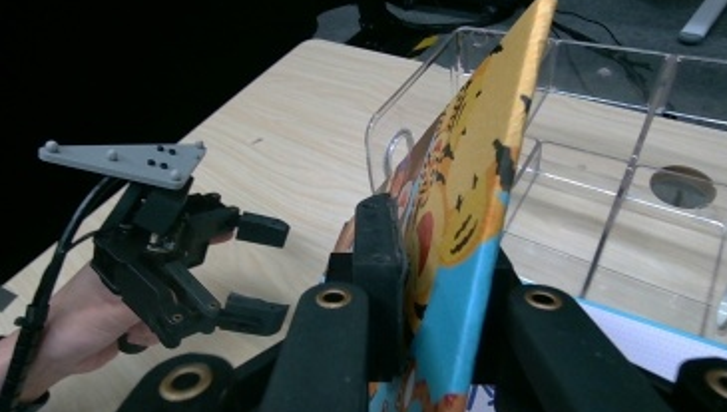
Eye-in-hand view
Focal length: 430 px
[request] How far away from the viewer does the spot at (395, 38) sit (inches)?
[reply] 63.6 inches.
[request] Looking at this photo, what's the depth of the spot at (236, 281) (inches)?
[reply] 16.6 inches.
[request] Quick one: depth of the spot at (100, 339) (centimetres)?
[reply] 28.6 centimetres.
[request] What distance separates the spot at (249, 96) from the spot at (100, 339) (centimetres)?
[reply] 41.3 centimetres.
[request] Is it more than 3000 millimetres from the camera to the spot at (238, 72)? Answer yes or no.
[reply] No.
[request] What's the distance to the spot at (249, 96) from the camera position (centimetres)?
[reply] 62.0 centimetres.
